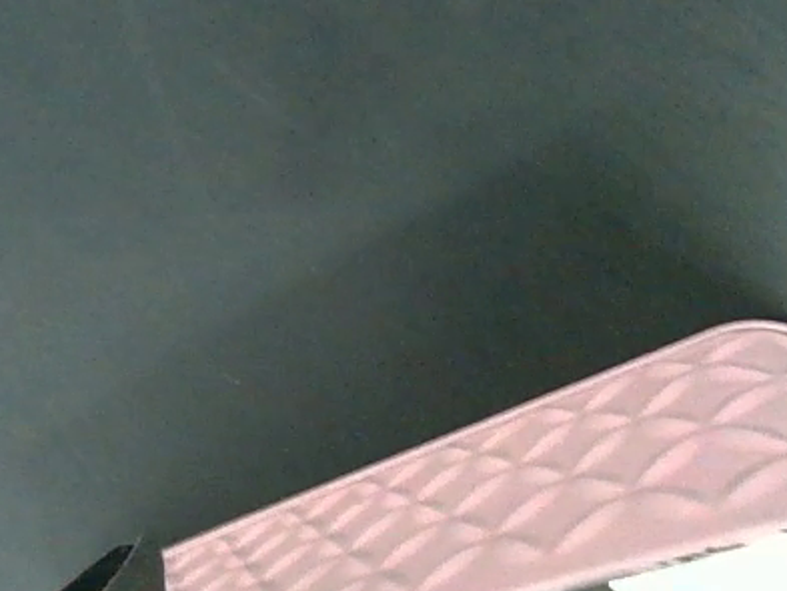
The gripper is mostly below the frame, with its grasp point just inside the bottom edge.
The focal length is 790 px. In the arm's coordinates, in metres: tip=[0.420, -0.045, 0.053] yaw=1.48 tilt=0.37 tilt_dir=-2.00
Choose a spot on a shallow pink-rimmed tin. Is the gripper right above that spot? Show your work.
Shallow pink-rimmed tin: pixel (739, 433)
Where the gripper would land: (358, 566)
Gap right in the picture ≈ 0.041 m
Gap up in the picture ≈ 0.023 m
Picture right, in the arm's axes = (cos(yaw), sin(yaw)) = (cos(1.48), sin(1.48)) = (0.091, 0.996)
Picture up, in the arm's axes = (-sin(yaw), cos(yaw)) = (-0.996, 0.091)
Move = gap right × picture right + gap up × picture up = 0.041 × (0.091, 0.996) + 0.023 × (-0.996, 0.091) = (-0.019, 0.043) m
Goal = tip + move = (0.420, -0.045) + (-0.019, 0.043) = (0.401, -0.002) m
Distance to move = √((-0.019)² + 0.043²) = 0.047 m
Lined up (within 0.02 m)? 0.047 ≥ 0.02, so no
